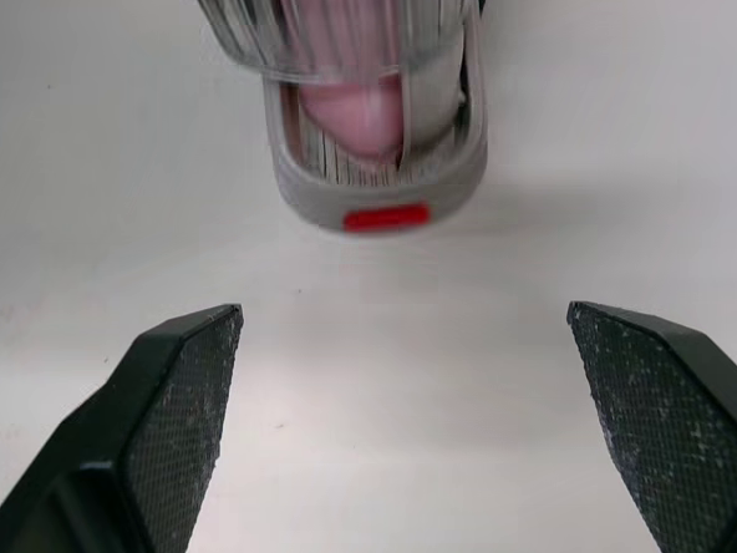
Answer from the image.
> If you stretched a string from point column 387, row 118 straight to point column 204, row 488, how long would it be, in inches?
3.4 inches
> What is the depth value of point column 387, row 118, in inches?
4.5 inches
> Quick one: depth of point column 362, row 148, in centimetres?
12.1 centimetres
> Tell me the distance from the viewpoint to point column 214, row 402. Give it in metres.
0.086 metres
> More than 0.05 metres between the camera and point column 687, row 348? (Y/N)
Y
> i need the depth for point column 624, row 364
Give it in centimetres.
8.2 centimetres
